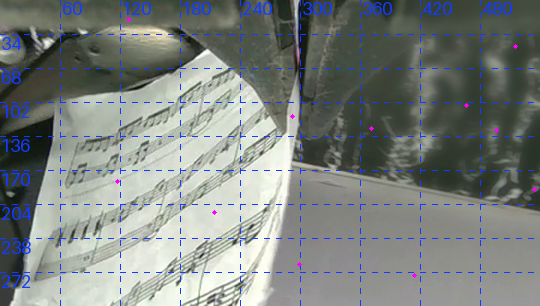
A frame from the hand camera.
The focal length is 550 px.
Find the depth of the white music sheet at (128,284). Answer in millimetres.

182 mm

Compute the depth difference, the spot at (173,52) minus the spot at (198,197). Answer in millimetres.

86 mm

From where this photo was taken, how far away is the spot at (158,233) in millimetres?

188 mm

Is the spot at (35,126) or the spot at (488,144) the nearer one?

the spot at (35,126)

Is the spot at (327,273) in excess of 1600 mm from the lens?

nope

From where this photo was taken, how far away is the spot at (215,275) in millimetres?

151 mm

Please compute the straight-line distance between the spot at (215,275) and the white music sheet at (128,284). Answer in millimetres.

46 mm

